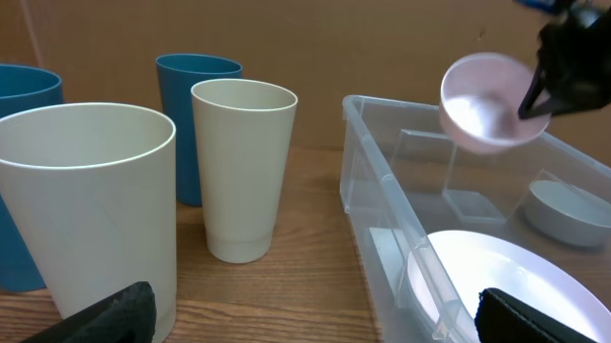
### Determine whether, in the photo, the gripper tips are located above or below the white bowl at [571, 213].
below

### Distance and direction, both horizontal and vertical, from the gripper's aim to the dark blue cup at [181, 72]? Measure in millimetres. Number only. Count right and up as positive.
[-131, +30]

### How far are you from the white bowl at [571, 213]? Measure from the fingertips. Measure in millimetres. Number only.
422

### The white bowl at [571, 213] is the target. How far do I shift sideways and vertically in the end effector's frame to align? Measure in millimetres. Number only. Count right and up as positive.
[+302, -132]

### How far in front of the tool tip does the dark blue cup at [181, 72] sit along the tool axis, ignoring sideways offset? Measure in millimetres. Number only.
256

